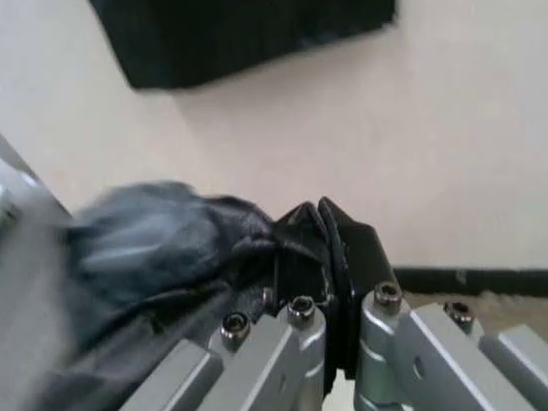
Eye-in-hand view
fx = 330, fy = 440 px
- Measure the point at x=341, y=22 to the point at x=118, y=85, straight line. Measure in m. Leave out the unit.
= 0.314
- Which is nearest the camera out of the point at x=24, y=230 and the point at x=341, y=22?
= point at x=341, y=22
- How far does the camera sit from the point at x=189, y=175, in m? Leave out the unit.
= 0.519
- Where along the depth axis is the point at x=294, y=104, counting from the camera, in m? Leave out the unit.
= 0.400
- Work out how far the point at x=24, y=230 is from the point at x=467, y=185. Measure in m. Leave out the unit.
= 1.269
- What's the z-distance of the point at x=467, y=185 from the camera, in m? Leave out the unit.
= 0.400
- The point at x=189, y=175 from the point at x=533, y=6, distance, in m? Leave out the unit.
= 0.441
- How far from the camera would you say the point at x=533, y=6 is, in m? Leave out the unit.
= 0.265
